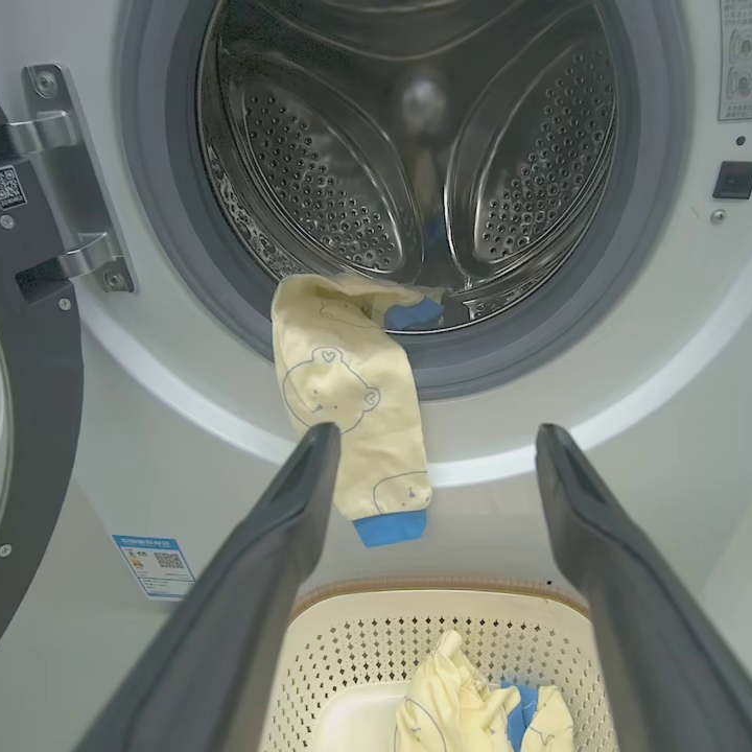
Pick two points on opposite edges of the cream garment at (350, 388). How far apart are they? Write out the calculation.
True size ≈ 21.2 cm
Opposite edges: (346, 275), (357, 530)
Size in the image = sqrt((357 - 346)^2 + (530 - 275)^2) = 255 px
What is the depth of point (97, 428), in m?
0.41
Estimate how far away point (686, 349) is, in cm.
35.5
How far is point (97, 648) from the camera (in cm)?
53.5
